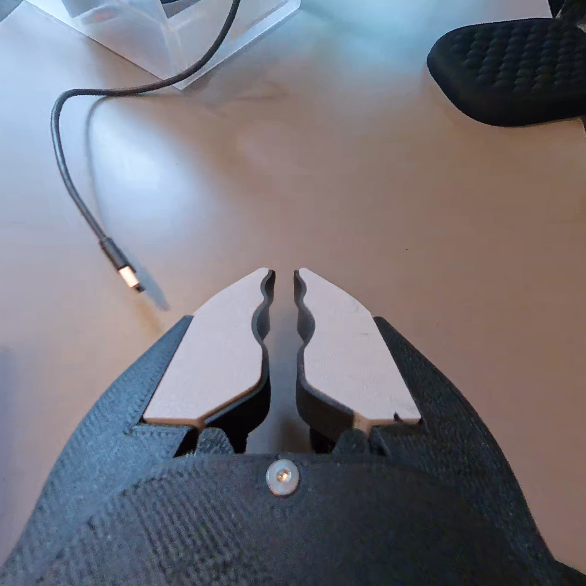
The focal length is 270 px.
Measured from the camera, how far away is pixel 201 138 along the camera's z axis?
0.220 meters

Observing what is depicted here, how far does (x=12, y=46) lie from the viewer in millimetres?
240

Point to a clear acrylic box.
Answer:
[171, 18]

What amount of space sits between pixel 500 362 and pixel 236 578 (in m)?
0.191

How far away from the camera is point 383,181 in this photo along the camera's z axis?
0.721ft

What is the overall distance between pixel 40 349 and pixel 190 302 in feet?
0.280

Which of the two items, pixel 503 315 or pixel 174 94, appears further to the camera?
pixel 174 94

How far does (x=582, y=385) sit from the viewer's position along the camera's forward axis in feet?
0.567

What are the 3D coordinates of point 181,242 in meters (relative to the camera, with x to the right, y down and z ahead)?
(-0.076, -0.035, 0.185)

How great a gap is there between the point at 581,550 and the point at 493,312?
0.404ft

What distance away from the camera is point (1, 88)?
0.723 ft

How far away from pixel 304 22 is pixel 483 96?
202 mm

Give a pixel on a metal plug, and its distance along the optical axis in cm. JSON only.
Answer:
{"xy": [130, 278], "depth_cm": 16.5}

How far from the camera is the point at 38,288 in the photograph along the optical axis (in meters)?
0.164

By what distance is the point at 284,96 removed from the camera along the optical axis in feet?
0.809

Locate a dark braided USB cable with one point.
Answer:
[65,162]

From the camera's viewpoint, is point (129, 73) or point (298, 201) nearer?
point (298, 201)

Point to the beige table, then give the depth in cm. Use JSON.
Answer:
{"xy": [346, 194], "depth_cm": 21.2}

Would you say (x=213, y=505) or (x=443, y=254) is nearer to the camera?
(x=213, y=505)

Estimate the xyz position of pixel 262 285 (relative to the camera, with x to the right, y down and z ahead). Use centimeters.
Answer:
(-1.3, -0.3, 11.2)

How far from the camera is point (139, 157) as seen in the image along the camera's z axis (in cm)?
20.8
